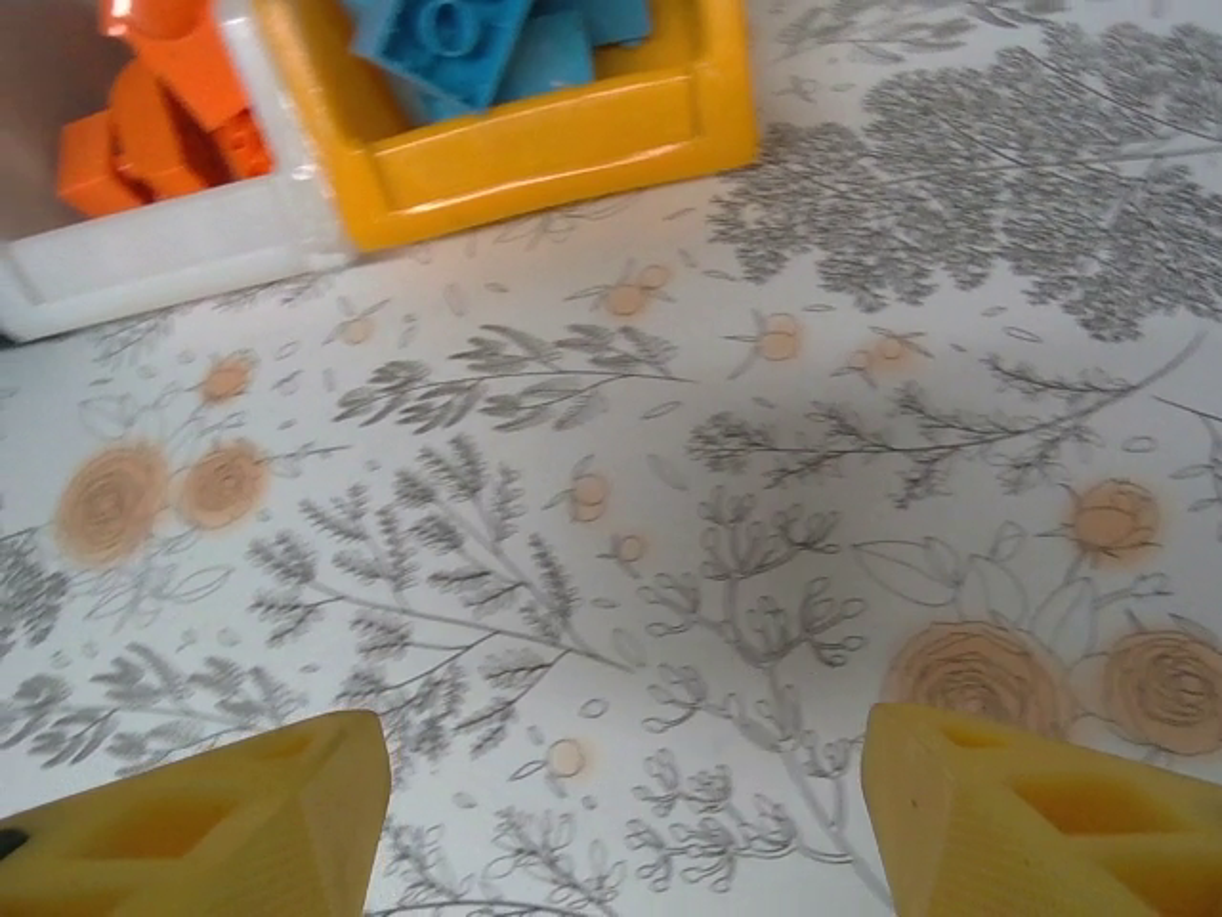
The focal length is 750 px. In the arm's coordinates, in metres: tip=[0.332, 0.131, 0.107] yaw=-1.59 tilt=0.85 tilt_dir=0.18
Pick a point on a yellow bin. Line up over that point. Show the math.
Yellow bin: pixel (663, 115)
Where the gripper would land: (713, 751)
Offset right in the image ≈ 0.002 m
Offset up in the image ≈ 0.156 m
Image right, in the arm's axes = (cos(yaw), sin(yaw)) = (cos(-1.59), sin(-1.59)) = (-0.019, -1.000)
Image up, in the arm's axes = (-sin(yaw), cos(yaw)) = (1.000, -0.019)
Move = offset right * image right + offset up * image up = 0.002 * (-0.019, -1.000) + 0.156 * (1.000, -0.019) = (0.156, -0.005) m
New position = tip + move = (0.332, 0.131) + (0.156, -0.005) = (0.488, 0.126) m
Length of the move = sqrt(0.156^2 + (-0.005)^2) = 0.156 m
Already lined up (within 0.02 m)? 0.156 >= 0.02, so no
